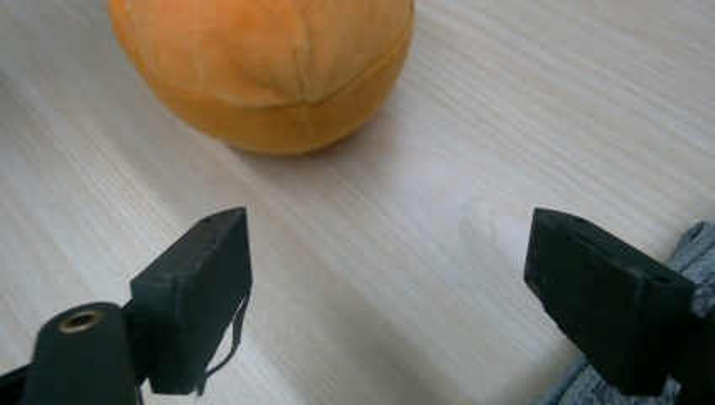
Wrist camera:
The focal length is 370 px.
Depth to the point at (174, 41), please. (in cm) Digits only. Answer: 12.2
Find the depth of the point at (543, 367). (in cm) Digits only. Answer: 14.6
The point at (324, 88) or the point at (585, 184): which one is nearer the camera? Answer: point at (324, 88)
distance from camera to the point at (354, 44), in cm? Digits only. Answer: 13.2
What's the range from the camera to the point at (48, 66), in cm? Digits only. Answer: 21.7
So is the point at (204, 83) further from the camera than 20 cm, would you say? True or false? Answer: false
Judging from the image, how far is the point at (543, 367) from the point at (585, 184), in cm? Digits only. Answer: 9.0
